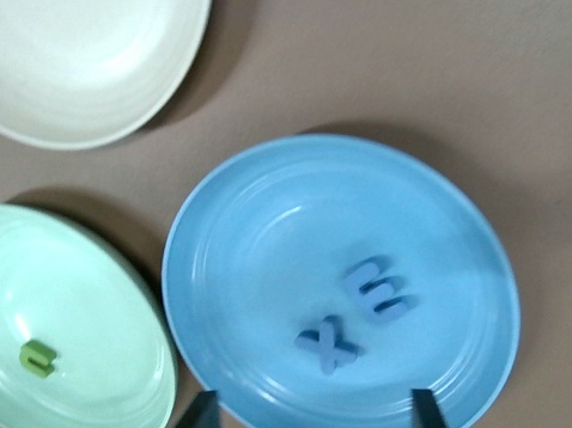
[request] If arms enter from the left and right edges of the photo and the nearer arm always does the grasp, should the left arm take the green letter?
[reply] yes
[request] Of the two sideways gaps around the cream plate @ (x=80, y=34), is the gap to the left border the larger one?
[reply] no
